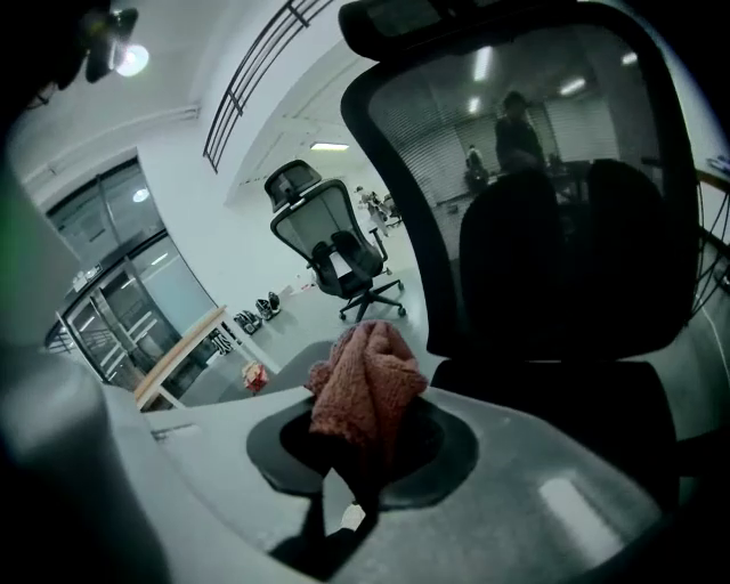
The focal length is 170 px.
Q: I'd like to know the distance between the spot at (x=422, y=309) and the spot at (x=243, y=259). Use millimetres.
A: 3331
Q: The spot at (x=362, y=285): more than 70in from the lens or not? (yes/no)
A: No.
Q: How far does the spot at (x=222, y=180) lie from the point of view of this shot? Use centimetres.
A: 216.5
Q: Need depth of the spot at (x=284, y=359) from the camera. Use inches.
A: 59.3
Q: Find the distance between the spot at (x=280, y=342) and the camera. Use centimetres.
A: 185.1
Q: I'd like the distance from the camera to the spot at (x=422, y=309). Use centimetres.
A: 122.6
